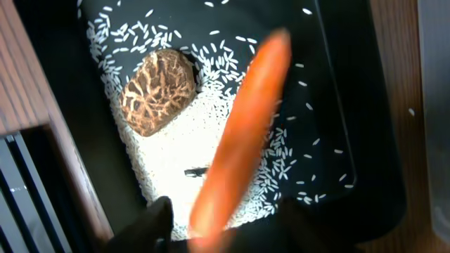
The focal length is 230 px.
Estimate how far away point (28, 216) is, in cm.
16.5
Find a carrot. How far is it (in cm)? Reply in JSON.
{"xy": [236, 157], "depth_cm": 14.9}
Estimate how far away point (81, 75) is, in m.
0.157
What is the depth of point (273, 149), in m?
0.177
